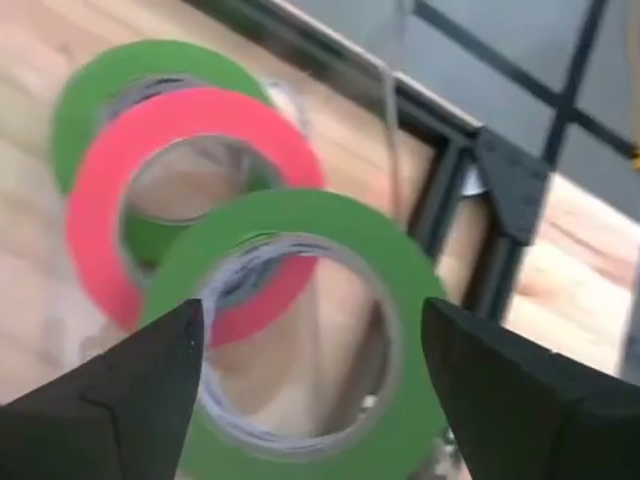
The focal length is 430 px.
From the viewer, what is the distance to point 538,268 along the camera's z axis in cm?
31.1

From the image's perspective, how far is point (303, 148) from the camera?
7.95 inches

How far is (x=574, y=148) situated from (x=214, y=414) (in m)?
1.723

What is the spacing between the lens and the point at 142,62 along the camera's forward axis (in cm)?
21.6

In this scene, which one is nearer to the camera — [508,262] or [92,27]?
[92,27]

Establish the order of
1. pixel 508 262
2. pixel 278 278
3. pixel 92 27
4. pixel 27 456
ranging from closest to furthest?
pixel 27 456, pixel 278 278, pixel 92 27, pixel 508 262

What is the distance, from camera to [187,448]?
145mm

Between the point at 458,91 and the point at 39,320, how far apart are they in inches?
57.23

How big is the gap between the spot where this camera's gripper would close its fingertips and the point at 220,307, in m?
0.090

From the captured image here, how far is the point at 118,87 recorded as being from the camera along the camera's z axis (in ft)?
0.691

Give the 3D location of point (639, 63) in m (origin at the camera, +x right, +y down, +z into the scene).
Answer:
(1.205, -0.671, 1.771)

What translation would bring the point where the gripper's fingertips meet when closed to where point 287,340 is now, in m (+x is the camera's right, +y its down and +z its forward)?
(-0.018, 0.038, 0.139)

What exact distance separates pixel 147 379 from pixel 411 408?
0.105m

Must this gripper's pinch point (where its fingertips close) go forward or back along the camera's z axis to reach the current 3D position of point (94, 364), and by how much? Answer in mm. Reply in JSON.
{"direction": "back", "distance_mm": 45}

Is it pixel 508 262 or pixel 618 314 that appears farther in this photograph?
pixel 618 314

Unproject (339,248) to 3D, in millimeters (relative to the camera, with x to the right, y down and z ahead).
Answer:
(7, 3, 164)

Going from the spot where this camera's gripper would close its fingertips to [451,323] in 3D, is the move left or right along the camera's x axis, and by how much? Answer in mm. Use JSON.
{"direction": "right", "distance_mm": 28}

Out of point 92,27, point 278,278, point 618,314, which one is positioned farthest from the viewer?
point 618,314

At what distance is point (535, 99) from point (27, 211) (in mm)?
1666

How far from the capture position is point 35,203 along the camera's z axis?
0.214 meters

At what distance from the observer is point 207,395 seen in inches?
6.18

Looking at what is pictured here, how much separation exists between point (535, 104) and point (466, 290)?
1.487m

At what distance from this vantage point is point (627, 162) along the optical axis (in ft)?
5.417

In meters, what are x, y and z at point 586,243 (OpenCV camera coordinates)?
(0.194, 0.003, 0.337)

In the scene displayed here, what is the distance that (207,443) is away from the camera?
0.146 metres

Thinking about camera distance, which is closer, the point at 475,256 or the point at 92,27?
the point at 92,27

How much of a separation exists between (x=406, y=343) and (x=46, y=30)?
0.835 ft
